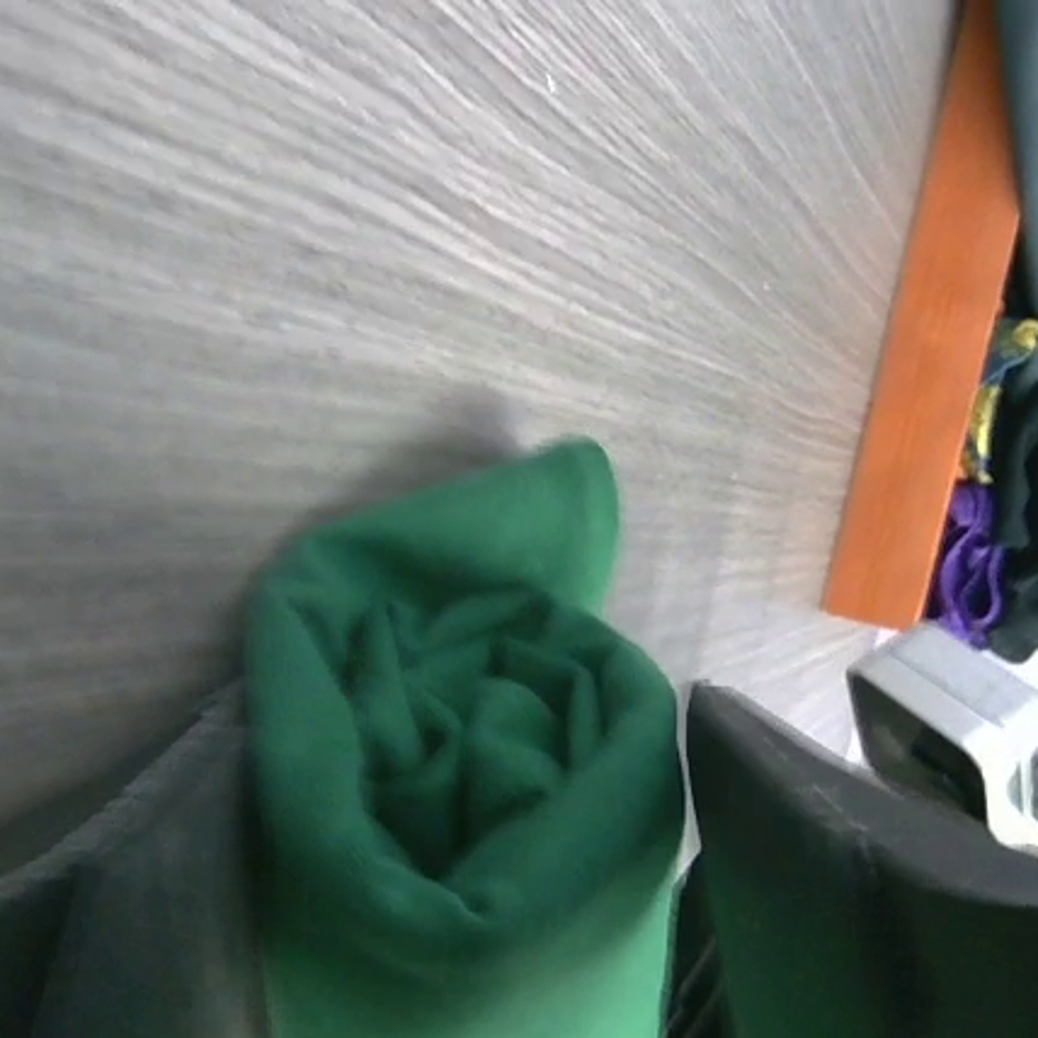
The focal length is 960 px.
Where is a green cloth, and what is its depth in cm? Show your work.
Location: (471, 801)
Endpoints: (264, 824), (683, 798)
Apparent span = √((683 - 264)² + (824 - 798)²) = 420 px
Actual span ≈ 5.9 cm
Depth = focal length × actual span / apparent span = 960 × 5.9 / 420 = 13.5 cm
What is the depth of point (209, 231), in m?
0.124
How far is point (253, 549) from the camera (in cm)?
14.4
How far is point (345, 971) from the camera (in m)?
0.119
